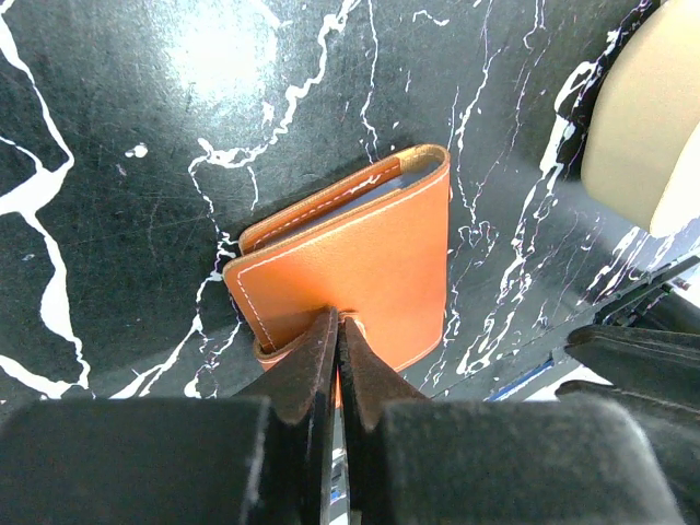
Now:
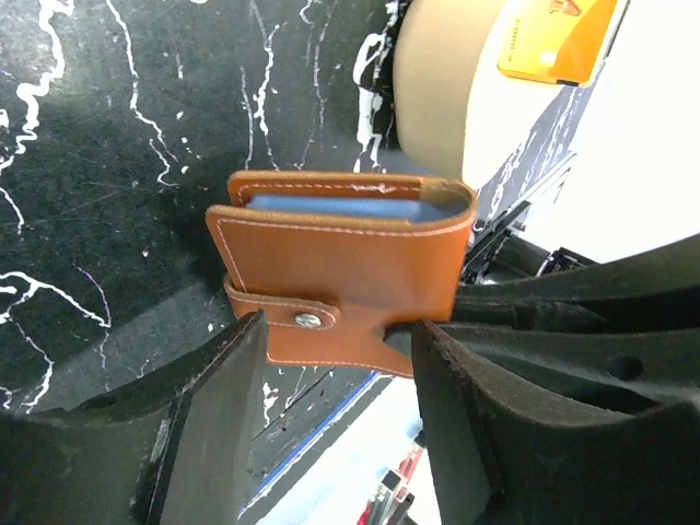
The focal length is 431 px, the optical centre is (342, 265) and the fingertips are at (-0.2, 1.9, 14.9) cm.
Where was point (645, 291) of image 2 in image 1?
out of view
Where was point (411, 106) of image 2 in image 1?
[608, 140]
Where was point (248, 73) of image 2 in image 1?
[462, 92]
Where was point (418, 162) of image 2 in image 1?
[597, 198]
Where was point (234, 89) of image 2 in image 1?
[446, 105]
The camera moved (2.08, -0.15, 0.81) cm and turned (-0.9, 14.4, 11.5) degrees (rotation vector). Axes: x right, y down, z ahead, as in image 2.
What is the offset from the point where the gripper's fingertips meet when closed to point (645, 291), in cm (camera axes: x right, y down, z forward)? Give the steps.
In image 1: out of view, so can't triangulate
Depth by eye: about 13.8 cm
Right of the camera: about 9.9 cm
Down from the camera: about 0.8 cm
From the fingertips = (right, down, depth) - fingertips = (9.9, 0.8, 13.8) - (-0.2, 1.9, 14.9) = (10.1, -1.1, -1.1) cm
Is that point where the fingertips would close? no
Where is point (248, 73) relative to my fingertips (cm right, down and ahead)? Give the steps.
In image 1: (462, 92)
Lens distortion: small
Corrected for the turn = (462, 92) rotated by (0.9, -14.4, -11.5) degrees = (315, 80)
Parallax in x = 315 - 248 = 67 px
Pixels from centre = 315 - 342 = -27 px
Depth = (focal length * move right - pixels from centre * move ahead) / parallax = (431 * 2.08 - (-27) * 0.81) / 67 = (896.48 - (-21.87)) / 67 = 918.35 / 67 = 13.7 cm
Right of the camera = (x - centre x) * depth / focal length = (248 - 342) * 13.7 / 431 = -3.0 cm
Down from the camera = (y - centre y) * depth / focal length = (73 - 265) * 13.7 / 431 = -6.1 cm
From the fingertips = (right, down, depth) - fingertips = (-3.0, -6.1, 13.7) - (-0.2, 1.9, 14.9) = (-2.8, -8.0, -1.2) cm
Is that point where the fingertips would close? no
